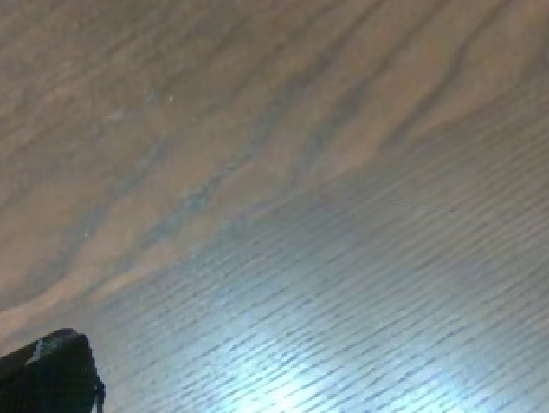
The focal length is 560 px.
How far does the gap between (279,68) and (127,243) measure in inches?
3.94

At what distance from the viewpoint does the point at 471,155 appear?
9.04 inches

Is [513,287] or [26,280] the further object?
[26,280]

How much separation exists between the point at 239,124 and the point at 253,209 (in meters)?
0.037

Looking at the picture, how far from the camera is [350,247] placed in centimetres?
24.4

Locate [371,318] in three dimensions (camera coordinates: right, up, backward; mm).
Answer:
(44, -50, -250)

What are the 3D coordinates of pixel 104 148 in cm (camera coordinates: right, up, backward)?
(-7.0, 2.5, -24.7)

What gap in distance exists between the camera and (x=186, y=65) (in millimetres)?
236

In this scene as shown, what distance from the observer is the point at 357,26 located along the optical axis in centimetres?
22.4

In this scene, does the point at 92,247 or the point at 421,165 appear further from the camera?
the point at 92,247

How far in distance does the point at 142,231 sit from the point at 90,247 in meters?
0.024

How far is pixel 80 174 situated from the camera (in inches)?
9.87

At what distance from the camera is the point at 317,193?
0.790 ft

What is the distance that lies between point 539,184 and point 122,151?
17.8 cm

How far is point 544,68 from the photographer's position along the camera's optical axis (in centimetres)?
21.8

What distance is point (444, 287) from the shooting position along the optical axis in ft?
0.798

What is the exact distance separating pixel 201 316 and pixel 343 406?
77 mm

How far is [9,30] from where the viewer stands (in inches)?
9.49

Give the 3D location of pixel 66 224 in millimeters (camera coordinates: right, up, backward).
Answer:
(-87, -7, -256)

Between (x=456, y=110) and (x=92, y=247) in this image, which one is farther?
(x=92, y=247)

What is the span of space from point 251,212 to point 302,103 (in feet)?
0.169
